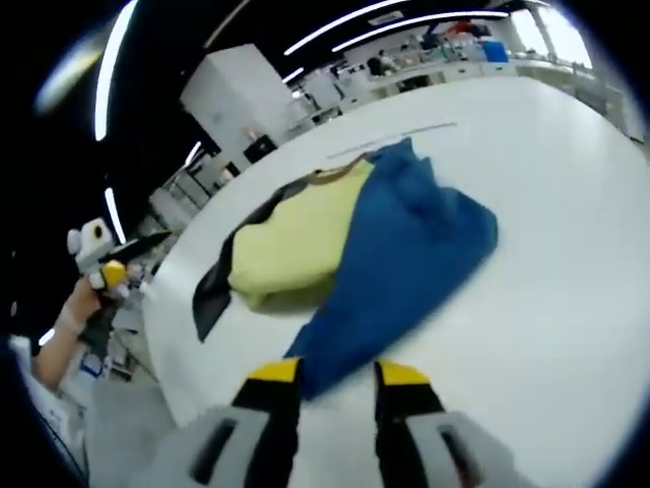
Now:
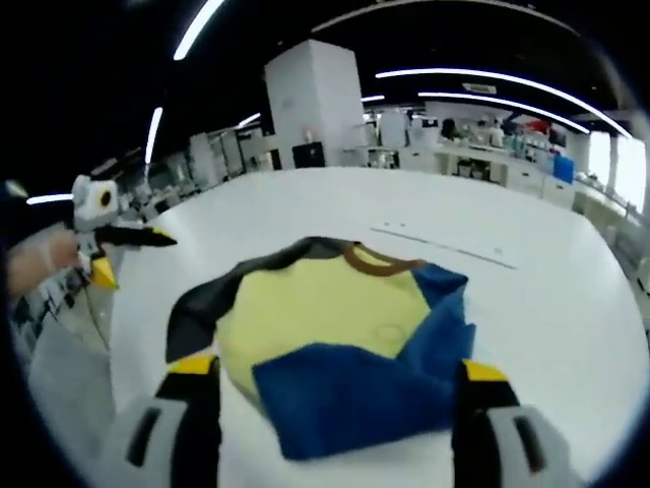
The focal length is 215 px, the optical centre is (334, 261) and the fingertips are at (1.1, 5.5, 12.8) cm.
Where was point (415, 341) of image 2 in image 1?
[378, 187]
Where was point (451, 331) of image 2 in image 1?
[406, 169]
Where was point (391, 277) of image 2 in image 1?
[349, 172]
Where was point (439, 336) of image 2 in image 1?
[396, 174]
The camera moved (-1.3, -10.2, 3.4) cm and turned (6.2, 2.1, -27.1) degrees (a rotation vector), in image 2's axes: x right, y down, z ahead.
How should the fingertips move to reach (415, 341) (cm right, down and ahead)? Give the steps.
In image 1: (378, 187)
Lens distortion: too large to triangulate
Depth ≈ 16.1 cm
Right of the camera ≈ 6.8 cm
Down from the camera ≈ 6.6 cm
Offset = (right, down, depth) − fingertips = (6.8, 6.6, 16.1) − (1.1, 5.5, 12.8) = (5.7, 1.1, 3.3) cm
Would closing now pinch that exact spot? no
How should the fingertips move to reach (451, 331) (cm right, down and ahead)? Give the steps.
In image 1: (406, 169)
Lens distortion: too large to triangulate
Depth ≈ 18.0 cm
Right of the camera ≈ 11.4 cm
Down from the camera ≈ 6.9 cm
Offset = (right, down, depth) − fingertips = (11.4, 6.9, 18.0) − (1.1, 5.5, 12.8) = (10.3, 1.4, 5.2) cm
Would closing now pinch that exact spot? no
